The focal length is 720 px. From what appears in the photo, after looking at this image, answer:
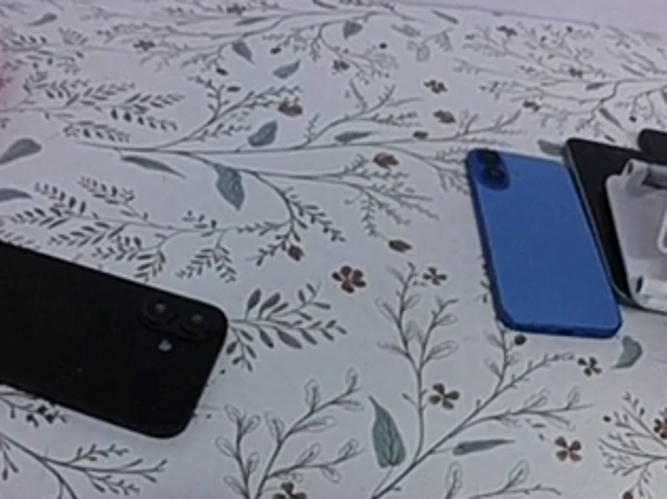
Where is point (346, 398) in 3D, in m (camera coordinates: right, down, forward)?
(0.005, 0.065, 0.311)

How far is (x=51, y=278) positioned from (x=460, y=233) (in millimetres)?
220

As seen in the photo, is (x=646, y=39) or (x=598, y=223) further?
(x=646, y=39)

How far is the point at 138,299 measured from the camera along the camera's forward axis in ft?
1.061

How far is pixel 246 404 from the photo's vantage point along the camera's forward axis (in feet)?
0.987

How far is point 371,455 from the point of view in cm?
29.2

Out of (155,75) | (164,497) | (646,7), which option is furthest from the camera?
(646,7)

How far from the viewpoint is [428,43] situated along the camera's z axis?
564 mm

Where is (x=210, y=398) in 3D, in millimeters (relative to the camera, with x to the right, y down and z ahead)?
(-53, 63, 301)

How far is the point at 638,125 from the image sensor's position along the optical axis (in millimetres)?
532

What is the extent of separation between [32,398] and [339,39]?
0.369 meters

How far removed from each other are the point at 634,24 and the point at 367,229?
465 millimetres

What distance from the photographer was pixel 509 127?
0.493 m

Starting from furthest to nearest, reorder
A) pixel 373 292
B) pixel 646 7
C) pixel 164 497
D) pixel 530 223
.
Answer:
pixel 646 7 > pixel 530 223 > pixel 373 292 > pixel 164 497

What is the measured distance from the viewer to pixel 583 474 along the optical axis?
298 mm

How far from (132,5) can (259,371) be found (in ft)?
1.179

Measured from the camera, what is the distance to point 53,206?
369mm

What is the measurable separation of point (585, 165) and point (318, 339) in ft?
0.763

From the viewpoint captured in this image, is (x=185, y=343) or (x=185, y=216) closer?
(x=185, y=343)

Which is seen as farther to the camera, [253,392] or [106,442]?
[253,392]

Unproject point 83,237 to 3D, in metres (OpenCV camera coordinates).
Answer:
(-0.128, -0.007, 0.357)

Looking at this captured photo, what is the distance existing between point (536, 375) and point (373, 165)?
0.166 meters

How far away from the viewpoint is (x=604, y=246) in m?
0.402
